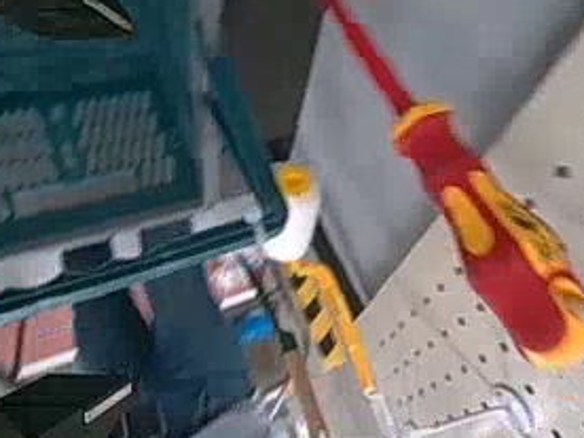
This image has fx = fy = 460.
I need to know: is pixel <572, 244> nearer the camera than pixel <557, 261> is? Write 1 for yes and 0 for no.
0
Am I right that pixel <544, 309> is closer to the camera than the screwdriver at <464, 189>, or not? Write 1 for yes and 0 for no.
1
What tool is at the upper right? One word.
Screwdriver
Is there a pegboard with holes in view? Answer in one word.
Yes
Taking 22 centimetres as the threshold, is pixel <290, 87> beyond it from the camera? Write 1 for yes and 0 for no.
1
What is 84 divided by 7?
It's 12
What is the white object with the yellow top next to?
It is next to the corner of the teal crate.
